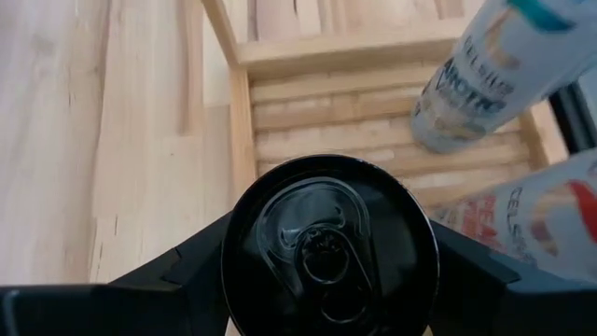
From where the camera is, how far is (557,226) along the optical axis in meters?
0.112

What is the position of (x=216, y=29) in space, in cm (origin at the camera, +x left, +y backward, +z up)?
(5.6, -21.4, 9.9)

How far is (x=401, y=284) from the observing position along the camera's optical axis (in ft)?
0.262

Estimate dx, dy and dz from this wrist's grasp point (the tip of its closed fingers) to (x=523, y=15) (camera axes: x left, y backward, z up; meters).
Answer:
(-0.083, -0.014, 0.082)

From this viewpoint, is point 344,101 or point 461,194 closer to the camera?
point 461,194

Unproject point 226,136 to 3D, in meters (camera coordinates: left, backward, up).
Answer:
(0.060, -0.262, 0.029)

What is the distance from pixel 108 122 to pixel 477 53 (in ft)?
0.932

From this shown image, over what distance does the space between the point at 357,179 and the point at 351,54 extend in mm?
200

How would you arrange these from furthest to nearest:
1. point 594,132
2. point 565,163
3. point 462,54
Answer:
point 594,132 > point 462,54 > point 565,163

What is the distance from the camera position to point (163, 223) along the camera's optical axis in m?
0.243

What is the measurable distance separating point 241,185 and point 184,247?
0.158 metres

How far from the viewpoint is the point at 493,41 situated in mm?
141

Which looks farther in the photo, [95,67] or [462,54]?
[95,67]

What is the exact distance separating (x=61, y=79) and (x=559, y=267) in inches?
15.11

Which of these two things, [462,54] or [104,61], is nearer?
[462,54]

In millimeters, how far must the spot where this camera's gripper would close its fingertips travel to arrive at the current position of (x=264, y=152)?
153

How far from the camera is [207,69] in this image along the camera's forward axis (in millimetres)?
280

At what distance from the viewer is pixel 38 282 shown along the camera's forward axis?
234 mm

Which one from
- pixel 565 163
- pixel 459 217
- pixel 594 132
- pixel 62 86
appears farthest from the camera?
pixel 62 86

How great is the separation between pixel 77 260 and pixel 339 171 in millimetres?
248

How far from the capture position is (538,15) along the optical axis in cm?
11.8

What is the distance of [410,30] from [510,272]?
24.4 centimetres

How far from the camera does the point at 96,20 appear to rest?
300mm

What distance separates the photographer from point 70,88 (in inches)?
11.03

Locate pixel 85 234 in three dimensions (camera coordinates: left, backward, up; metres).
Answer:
(0.169, -0.243, -0.052)

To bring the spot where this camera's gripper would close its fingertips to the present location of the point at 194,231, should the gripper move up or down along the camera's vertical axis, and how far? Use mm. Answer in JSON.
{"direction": "down", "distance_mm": 30}

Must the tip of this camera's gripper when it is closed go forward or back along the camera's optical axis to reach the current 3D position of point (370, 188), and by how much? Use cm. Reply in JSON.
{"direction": "back", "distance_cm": 2.2}
